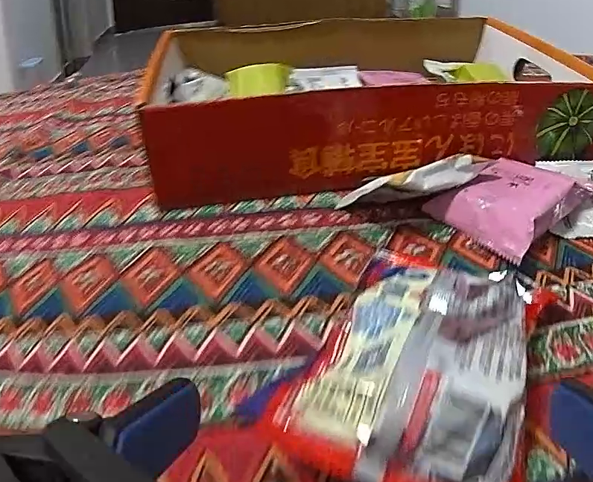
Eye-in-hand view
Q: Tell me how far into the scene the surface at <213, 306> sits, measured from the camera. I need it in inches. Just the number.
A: 10.4
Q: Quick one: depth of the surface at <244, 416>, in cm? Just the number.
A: 20.8
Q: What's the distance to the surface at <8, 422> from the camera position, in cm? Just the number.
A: 20.4
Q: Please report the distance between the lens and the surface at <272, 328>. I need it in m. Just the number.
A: 0.250
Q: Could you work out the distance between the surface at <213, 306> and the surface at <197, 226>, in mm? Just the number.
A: 76
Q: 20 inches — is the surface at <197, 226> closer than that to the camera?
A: yes
